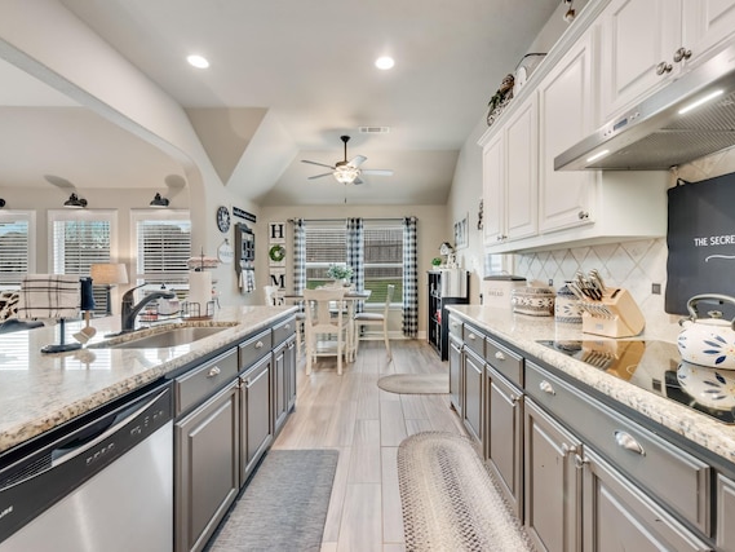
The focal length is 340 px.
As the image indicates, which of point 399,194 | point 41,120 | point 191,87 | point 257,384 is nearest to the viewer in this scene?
point 257,384

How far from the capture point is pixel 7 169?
5.16 metres

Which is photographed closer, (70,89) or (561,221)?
(561,221)

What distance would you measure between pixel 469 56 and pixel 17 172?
645 cm

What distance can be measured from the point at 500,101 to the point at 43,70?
3078 millimetres

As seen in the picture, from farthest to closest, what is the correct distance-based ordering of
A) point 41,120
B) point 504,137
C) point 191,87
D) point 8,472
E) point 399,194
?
point 399,194 → point 41,120 → point 191,87 → point 504,137 → point 8,472

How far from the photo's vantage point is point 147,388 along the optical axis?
1.11 metres

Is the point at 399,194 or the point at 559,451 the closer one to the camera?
the point at 559,451

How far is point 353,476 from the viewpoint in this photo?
2041 millimetres

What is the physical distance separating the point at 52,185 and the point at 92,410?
21.1 feet

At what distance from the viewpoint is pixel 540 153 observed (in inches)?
74.5

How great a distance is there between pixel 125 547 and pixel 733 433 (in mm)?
1442

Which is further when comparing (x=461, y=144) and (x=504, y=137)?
(x=461, y=144)

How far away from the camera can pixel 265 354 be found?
218 centimetres

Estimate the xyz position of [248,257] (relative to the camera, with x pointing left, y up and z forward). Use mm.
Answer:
(1882, 288, 5520)

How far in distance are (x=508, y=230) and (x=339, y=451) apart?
1.90 m

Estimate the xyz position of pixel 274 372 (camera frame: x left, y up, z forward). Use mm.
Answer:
(627, -658, 2347)

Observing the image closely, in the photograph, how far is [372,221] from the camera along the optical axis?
6.33m

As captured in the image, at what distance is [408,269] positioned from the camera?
20.5 ft

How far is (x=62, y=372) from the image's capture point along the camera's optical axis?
1.05 meters

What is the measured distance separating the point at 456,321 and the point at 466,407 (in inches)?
24.5

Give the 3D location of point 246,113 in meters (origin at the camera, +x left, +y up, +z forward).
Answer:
(1.32, 1.78, 3.79)

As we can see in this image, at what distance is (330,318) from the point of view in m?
4.28
